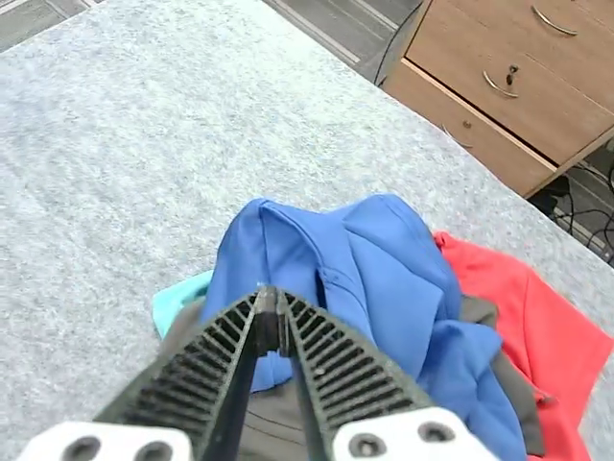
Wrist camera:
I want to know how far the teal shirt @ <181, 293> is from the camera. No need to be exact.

The camera is 33 centimeters from the teal shirt @ <181, 293>.

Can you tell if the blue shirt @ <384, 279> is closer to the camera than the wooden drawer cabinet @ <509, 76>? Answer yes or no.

Yes

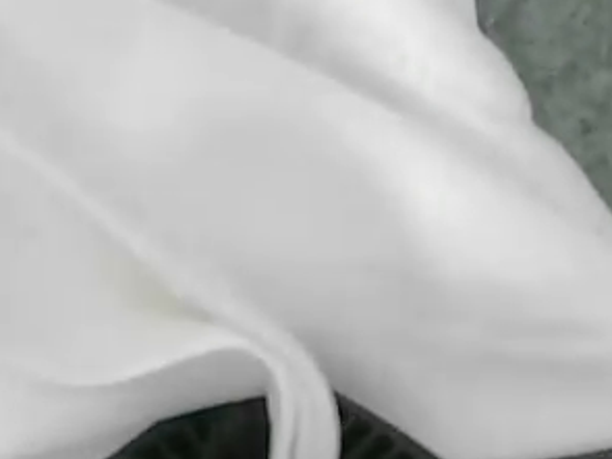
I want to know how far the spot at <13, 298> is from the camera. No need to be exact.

The camera is 11 centimeters from the spot at <13, 298>.

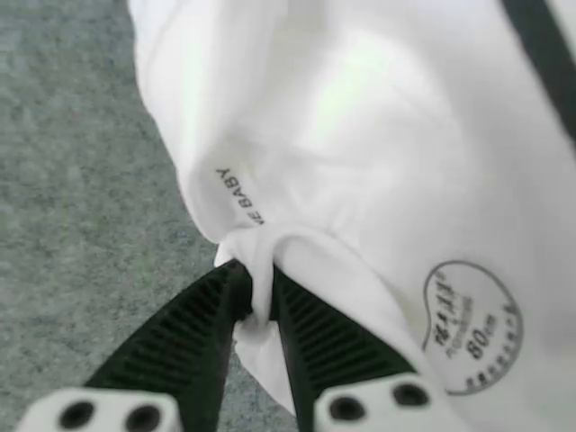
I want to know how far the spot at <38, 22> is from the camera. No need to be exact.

The camera is 9 centimeters from the spot at <38, 22>.

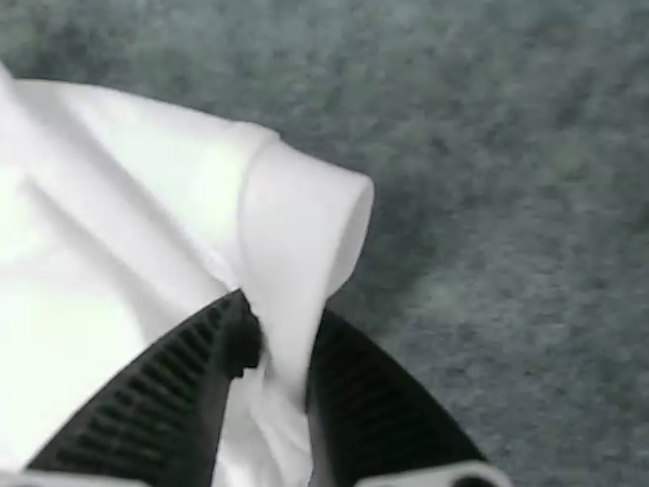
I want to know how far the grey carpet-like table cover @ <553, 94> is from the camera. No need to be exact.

The camera is 11 centimeters from the grey carpet-like table cover @ <553, 94>.

